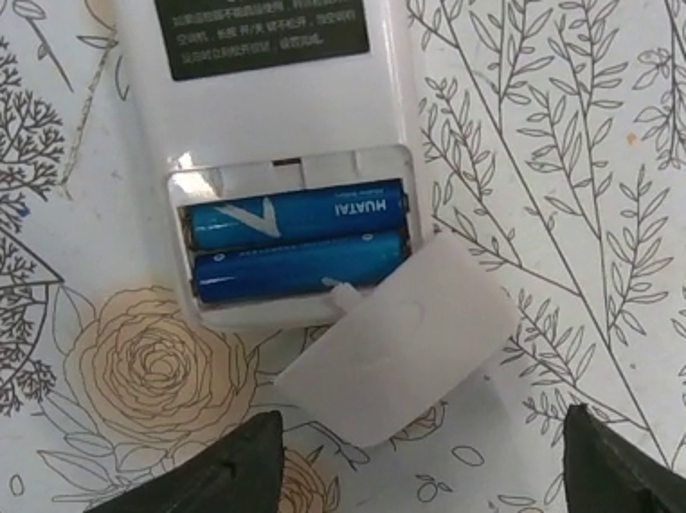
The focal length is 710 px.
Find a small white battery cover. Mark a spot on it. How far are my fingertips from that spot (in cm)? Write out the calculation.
Where the fingertips would meet: pixel (422, 428), depth ≈ 14.9 cm
Small white battery cover: pixel (406, 346), depth ≈ 15.5 cm
Ahead = object depth - fingertip depth = 15.5 - 14.9 = 0.6 cm
Right of the fingertips ≈ -0.4 cm
Down from the fingertips ≈ -1.7 cm
Total distance = √(ahead² + right² + down²) = √(0.6² + (-0.4)² + (-1.7)²) = 1.8 cm
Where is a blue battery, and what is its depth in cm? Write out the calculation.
Pixel: (370, 207)
Opposite edges: (187, 230), (405, 203)
Span in pixels = √((405 - 187)² + (230 - 203)²) = 220 px
Physical span ≈ 4.4 cm
Distance from the camera = focal length · physical span / span in pixels = 710 · 4.4 / 220 = 14.2 cm
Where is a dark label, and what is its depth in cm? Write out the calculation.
Pixel: (290, 13)
Opposite edges: (163, 32), (362, 1)
Span in pixels = √((362 - 163)² + (32 - 1)²) = 201 px
Physical span ≈ 3.6 cm
Distance from the camera = focal length · physical span / span in pixels = 710 · 3.6 / 201 = 12.7 cm
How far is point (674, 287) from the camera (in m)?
0.168
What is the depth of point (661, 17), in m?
0.151
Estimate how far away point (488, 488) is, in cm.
17.9
